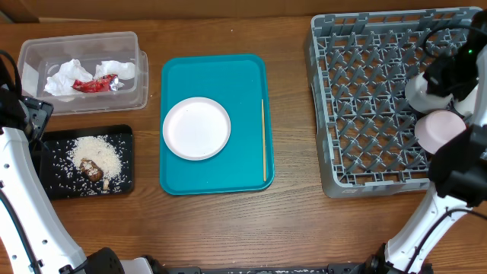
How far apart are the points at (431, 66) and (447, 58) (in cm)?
4.4
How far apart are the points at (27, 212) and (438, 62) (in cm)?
79.4
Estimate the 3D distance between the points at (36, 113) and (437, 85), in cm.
78.5
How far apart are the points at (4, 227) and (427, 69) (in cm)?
78.9
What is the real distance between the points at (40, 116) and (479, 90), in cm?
72.1
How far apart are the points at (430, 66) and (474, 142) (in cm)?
31.0
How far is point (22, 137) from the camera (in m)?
0.41
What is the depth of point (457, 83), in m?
0.72
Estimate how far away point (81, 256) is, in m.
0.41
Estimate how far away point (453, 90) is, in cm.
73.8
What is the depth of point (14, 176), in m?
0.38
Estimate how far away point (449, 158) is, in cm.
53.4
